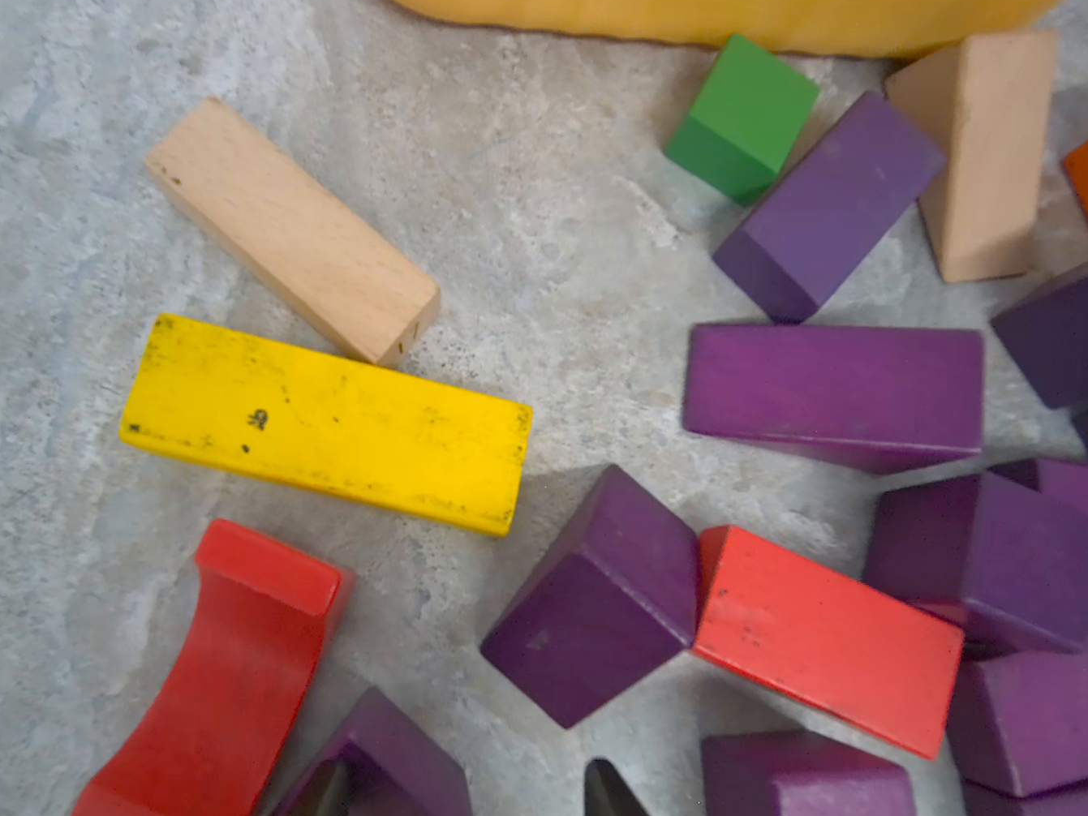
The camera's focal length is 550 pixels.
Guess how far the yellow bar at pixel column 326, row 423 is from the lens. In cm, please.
12.3 cm
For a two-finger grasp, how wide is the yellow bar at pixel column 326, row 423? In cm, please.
2.9 cm
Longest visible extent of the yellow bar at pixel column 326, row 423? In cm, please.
8.9 cm
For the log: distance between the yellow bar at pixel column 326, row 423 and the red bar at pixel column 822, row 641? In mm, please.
122 mm
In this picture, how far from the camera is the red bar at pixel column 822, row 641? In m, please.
0.124 m
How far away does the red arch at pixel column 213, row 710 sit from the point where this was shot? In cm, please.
11.4 cm
